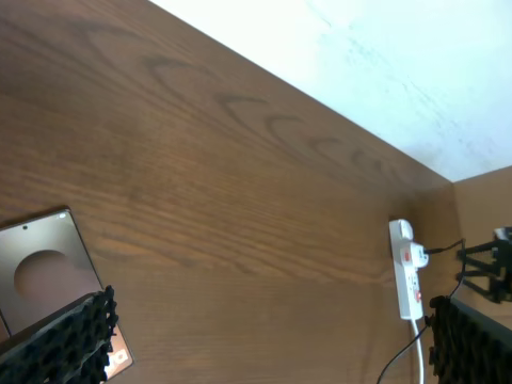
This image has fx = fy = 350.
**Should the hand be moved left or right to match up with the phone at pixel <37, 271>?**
For the phone at pixel <37, 271>, it's left.

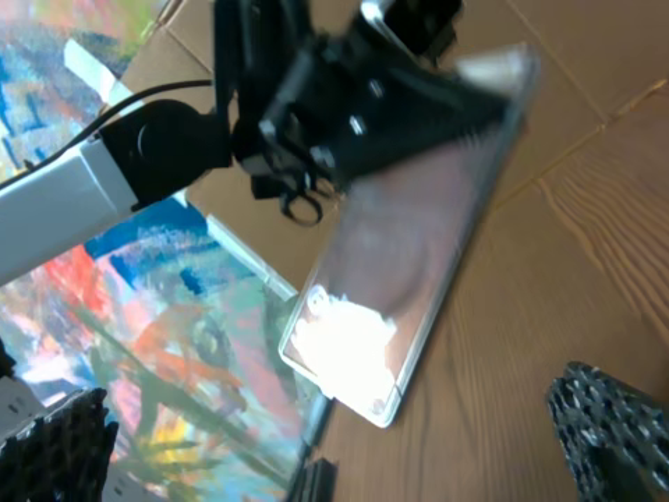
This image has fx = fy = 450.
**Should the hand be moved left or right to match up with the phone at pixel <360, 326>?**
For the phone at pixel <360, 326>, it's right.

